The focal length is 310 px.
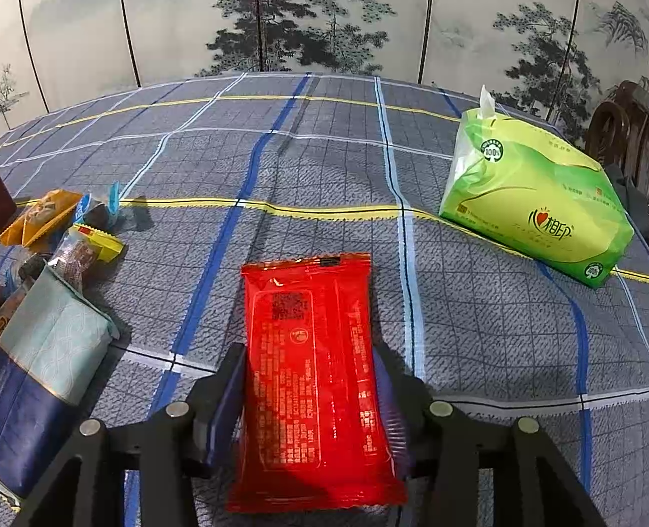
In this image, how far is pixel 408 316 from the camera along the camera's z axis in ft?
0.451

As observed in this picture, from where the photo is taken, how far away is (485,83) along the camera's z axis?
775mm

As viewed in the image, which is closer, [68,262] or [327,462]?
[327,462]

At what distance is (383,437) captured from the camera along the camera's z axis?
0.301 ft

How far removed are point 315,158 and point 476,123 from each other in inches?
4.86

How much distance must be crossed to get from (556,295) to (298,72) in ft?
1.483

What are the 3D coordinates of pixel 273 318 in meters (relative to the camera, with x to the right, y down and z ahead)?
(-0.021, 0.022, 0.123)

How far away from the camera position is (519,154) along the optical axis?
15.0 cm

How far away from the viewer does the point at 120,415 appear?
0.099 m

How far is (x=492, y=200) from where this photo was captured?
0.512ft

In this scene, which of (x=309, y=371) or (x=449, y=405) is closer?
(x=449, y=405)

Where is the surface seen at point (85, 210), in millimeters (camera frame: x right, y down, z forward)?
(-153, -36, 152)

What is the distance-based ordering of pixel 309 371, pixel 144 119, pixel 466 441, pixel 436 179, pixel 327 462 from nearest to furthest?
1. pixel 466 441
2. pixel 327 462
3. pixel 309 371
4. pixel 436 179
5. pixel 144 119

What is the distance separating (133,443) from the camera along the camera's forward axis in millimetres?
59

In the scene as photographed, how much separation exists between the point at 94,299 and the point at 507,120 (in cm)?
27.7

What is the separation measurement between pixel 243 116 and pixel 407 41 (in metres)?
0.750

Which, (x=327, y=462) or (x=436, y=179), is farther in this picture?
(x=436, y=179)

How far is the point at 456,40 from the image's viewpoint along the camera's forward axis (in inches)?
27.13

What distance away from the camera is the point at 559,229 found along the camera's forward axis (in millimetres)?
142

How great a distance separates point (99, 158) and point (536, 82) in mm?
1163

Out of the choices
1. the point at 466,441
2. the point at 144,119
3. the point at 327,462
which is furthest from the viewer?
the point at 144,119

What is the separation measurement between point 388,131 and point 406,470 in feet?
0.920

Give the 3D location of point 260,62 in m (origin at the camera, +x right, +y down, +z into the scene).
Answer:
(-0.185, -0.609, 0.769)
